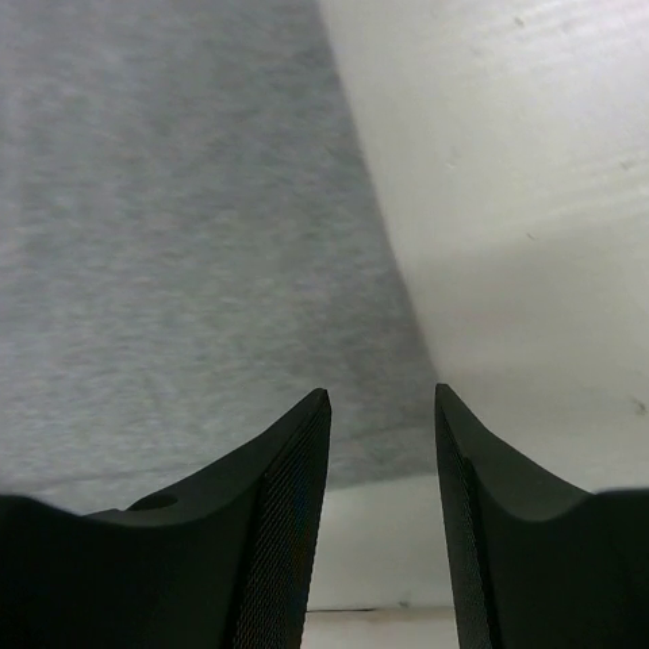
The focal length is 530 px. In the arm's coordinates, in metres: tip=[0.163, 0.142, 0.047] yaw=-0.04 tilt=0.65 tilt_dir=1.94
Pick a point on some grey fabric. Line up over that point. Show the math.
Grey fabric: at (177, 260)
Where the gripper would land: (411, 362)
Offset right in the picture ≈ -0.083 m
Offset up in the picture ≈ 0.033 m
Picture right, in the arm's axes = (cos(yaw), sin(yaw)) = (cos(-0.04), sin(-0.04)) = (0.999, -0.040)
Picture up, in the arm's axes = (-sin(yaw), cos(yaw)) = (0.040, 0.999)
Move = offset right × picture right + offset up × picture up = -0.083 × (0.999, -0.040) + 0.033 × (0.040, 0.999) = (-0.082, 0.036) m
New position = tip + move = (0.163, 0.142) + (-0.082, 0.036) = (0.081, 0.178) m
Distance to move = √((-0.082)² + 0.036²) = 0.090 m
Lined up before moving (within 0.02 m)? 0.090 ≥ 0.02, so no
